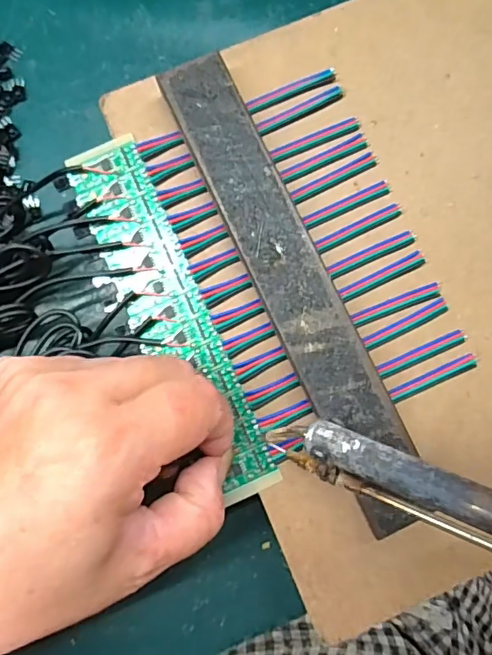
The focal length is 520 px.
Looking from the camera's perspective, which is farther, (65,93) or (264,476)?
(65,93)

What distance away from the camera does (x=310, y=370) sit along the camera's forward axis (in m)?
0.208

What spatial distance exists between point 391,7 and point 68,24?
0.169 metres

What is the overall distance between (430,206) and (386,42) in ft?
0.267

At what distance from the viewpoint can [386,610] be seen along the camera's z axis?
0.219 m

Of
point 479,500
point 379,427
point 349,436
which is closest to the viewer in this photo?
point 479,500

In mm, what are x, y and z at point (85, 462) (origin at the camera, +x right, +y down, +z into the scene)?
(-44, 37, 148)

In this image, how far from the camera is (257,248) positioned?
21.1cm

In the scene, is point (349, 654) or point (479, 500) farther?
point (349, 654)

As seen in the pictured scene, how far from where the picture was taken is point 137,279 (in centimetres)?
22.8

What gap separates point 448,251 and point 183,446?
0.143 metres

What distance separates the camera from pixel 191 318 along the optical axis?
0.740ft

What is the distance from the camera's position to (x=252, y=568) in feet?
0.840

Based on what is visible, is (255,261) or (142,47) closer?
(255,261)

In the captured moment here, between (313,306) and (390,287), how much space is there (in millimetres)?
41

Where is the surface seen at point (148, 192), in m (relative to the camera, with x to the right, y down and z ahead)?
(-0.043, -0.060, 0.228)

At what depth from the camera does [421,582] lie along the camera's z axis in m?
0.220

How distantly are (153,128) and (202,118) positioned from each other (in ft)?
0.094

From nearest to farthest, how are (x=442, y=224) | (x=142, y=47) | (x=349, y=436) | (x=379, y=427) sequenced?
(x=349, y=436) < (x=379, y=427) < (x=442, y=224) < (x=142, y=47)

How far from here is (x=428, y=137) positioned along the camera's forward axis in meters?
0.229

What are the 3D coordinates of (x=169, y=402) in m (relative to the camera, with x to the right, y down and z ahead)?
(-0.024, 0.024, 0.171)

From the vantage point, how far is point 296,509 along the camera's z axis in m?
0.221

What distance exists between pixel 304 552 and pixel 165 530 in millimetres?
69
